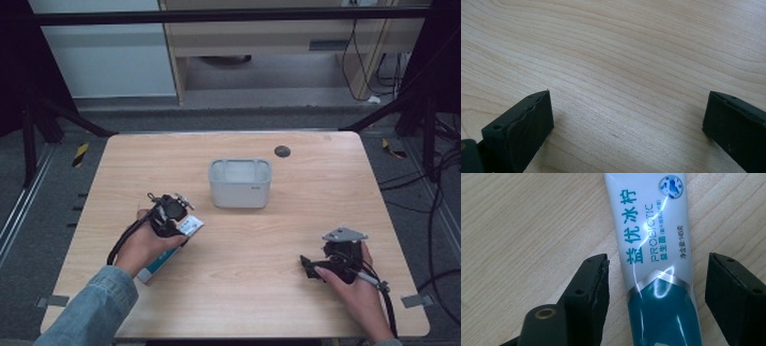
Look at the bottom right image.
From where the picture was taken, the toothpaste tube at (x=659, y=291) is about 0.110m away.
The camera sees the point at (x=679, y=316) at a depth of 0.108m.
Relative to the camera, the point at (x=688, y=340) sits at a depth of 0.108m.
Along the camera's viewing axis, the point at (x=531, y=302) is 0.146m out.
The depth of the point at (x=526, y=228) is 0.147m.
The distance between the lens and the point at (x=674, y=299) is 0.109m.
